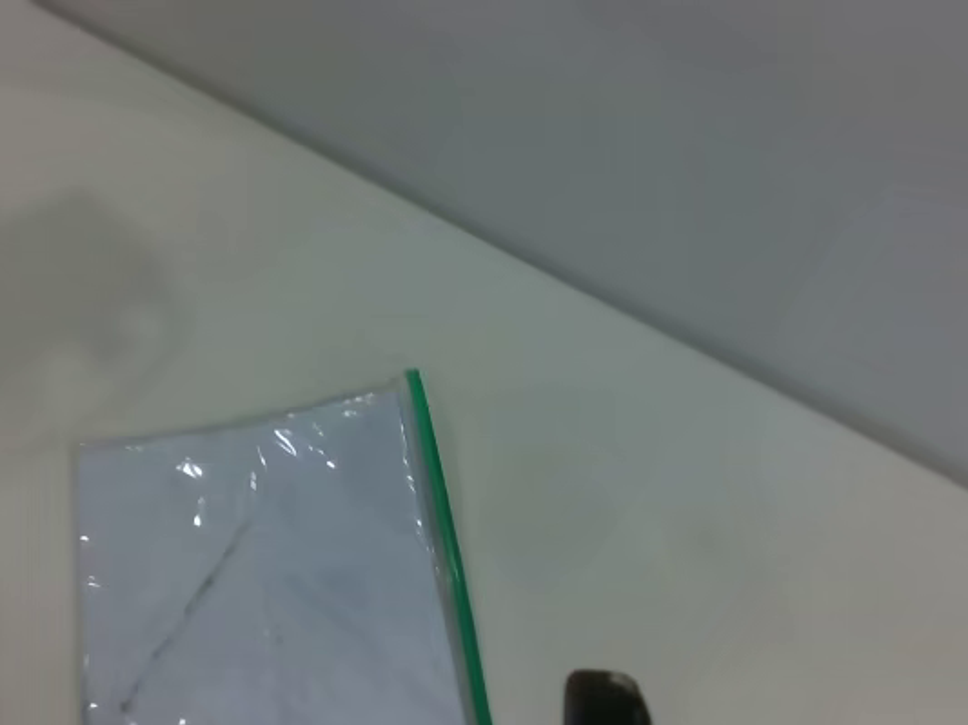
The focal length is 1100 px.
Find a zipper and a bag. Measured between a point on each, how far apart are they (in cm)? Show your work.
Zipper: pixel (458, 616), depth ≈ 67.7 cm
Bag: pixel (267, 635), depth ≈ 66.8 cm
Offset across the image ≈ 11.6 cm
Depth offset = 67.7 - 66.8 = 0.9 cm
Distance = sqrt(offset across the image^2 + depth offset^2) = sqrt(11.6^2 + 0.9^2) = 11.6 cm
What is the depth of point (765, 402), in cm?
76.5
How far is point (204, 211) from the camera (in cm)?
83.0
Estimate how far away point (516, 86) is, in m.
0.672
